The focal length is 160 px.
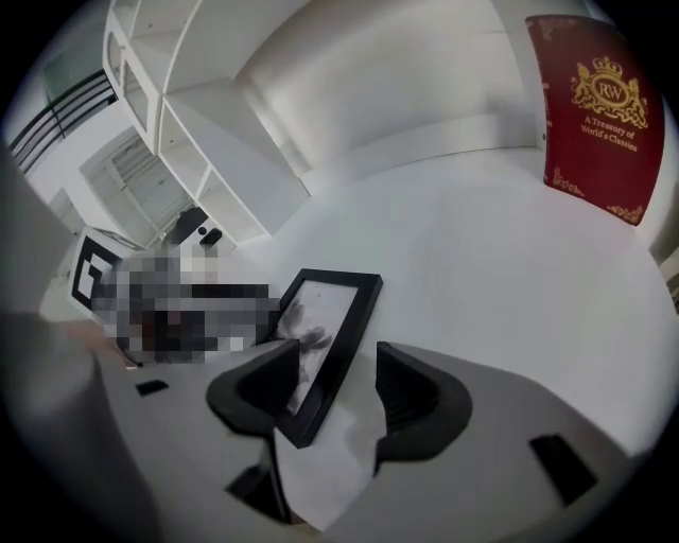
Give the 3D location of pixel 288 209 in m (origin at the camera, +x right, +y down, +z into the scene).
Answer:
(-0.162, -0.182, 0.474)

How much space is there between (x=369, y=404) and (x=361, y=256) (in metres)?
0.152

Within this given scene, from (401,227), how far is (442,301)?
0.377 feet

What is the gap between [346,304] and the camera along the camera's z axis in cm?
14.0

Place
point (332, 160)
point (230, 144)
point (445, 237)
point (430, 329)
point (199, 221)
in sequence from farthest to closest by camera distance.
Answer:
1. point (199, 221)
2. point (332, 160)
3. point (230, 144)
4. point (445, 237)
5. point (430, 329)

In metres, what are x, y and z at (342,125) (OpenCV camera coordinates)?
(0.007, -0.417, 0.380)

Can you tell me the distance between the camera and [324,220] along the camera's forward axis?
1.077 ft

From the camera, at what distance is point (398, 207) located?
0.233 metres

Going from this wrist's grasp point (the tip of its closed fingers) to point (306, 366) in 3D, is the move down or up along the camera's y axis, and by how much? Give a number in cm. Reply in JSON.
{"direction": "down", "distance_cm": 3.2}

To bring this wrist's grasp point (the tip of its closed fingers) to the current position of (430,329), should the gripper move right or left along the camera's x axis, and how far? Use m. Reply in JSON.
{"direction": "right", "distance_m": 0.074}

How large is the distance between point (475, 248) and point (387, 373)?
0.456 ft

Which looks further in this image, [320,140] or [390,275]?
[320,140]

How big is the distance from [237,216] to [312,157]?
0.371 metres

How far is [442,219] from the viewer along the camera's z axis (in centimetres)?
17.2

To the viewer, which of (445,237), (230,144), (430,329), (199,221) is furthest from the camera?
(199,221)

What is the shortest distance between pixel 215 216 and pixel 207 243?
463 millimetres

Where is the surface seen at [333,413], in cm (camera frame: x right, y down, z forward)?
(-0.4, 10.5, 9.1)

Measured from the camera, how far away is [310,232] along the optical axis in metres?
0.316

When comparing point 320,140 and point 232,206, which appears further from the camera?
point 232,206

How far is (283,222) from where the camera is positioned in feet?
1.518

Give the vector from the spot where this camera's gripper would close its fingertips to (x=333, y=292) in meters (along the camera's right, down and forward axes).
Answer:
(0.001, -0.028, 0.051)

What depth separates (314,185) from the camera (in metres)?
0.511

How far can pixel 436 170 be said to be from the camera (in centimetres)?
26.3

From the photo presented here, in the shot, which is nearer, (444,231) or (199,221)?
(444,231)

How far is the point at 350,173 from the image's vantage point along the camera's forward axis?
43.5 centimetres

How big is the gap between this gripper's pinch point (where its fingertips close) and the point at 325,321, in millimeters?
25

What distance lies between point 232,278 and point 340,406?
392 mm
